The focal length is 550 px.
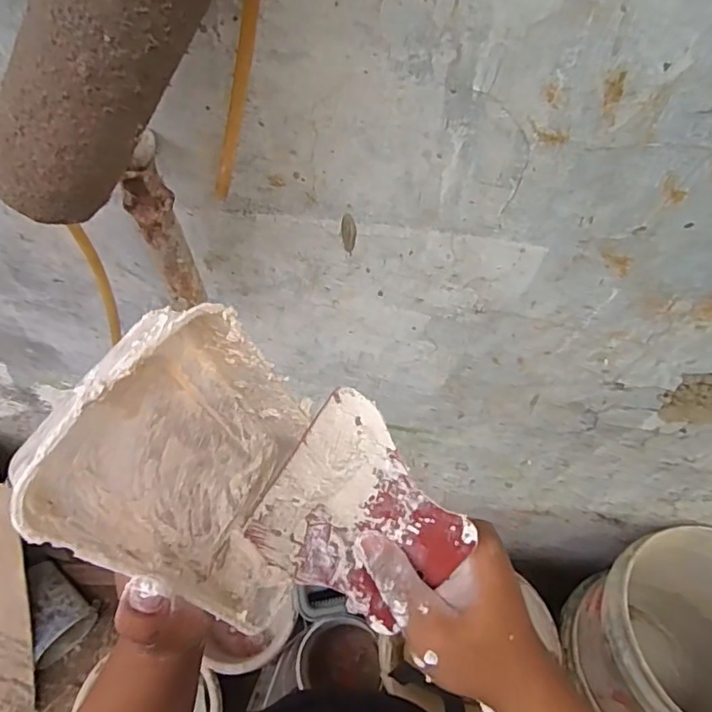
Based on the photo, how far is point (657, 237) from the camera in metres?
0.39

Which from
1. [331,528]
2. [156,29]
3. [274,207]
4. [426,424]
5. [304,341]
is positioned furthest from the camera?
[426,424]

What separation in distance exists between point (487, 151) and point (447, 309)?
176 millimetres

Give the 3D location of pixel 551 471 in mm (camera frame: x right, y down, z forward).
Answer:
(288, 170, 811)

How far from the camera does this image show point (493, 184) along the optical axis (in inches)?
14.60

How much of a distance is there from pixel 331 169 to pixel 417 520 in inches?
9.43

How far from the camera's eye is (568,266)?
430 mm

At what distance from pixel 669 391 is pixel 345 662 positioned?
3.731 ft

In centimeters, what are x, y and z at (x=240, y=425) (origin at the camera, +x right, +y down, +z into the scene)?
(-6.5, 3.9, 31.0)

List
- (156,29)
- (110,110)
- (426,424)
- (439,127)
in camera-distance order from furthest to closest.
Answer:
(426,424) → (439,127) → (110,110) → (156,29)

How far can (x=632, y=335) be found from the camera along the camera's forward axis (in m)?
0.49

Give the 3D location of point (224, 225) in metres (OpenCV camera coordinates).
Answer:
(-0.106, -0.106, 0.446)

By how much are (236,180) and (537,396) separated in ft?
1.33

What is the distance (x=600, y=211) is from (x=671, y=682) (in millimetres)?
1154

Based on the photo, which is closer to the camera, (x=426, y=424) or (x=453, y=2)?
(x=453, y=2)

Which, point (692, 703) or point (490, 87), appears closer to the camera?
point (490, 87)

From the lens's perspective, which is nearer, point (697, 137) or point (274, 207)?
point (697, 137)

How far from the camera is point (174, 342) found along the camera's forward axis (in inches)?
10.18

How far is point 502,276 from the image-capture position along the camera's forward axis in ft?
1.48

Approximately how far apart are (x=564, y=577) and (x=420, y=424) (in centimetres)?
83.6

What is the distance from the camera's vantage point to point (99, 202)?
328 mm

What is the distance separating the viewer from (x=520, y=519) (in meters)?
1.03

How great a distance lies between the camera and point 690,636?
1.09m
